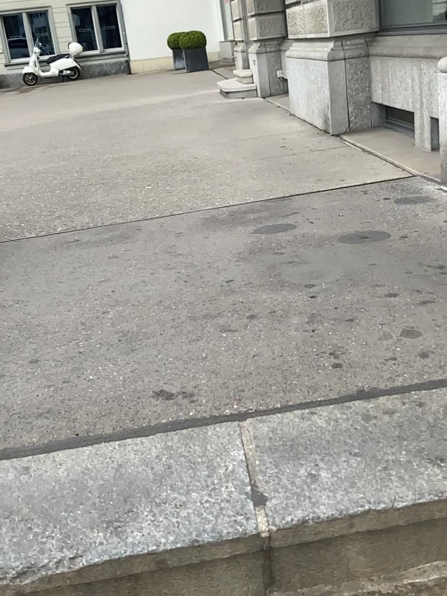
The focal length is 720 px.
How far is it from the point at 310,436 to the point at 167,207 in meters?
2.65

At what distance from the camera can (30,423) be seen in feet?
5.21

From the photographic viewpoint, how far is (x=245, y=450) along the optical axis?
137cm

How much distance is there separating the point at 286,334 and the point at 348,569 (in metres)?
0.75

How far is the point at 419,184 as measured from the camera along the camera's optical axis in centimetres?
361

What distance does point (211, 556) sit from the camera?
118cm

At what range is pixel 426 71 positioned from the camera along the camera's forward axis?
4.05 meters

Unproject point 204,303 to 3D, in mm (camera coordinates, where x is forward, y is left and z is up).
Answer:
(2228, 57, -17)

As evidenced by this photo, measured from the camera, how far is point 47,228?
151 inches

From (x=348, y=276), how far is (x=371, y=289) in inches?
6.7

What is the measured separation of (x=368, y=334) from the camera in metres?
1.81

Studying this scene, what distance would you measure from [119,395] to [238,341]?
1.23ft

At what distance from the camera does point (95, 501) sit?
4.20ft

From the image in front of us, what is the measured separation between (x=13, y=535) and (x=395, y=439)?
675 millimetres

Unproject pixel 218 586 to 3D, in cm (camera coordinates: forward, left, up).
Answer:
(123, 1, -48)

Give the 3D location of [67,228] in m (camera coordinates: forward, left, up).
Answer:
(3.74, 0.79, 0.36)

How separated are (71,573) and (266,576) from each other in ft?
1.04

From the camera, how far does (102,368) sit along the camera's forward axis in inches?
72.2
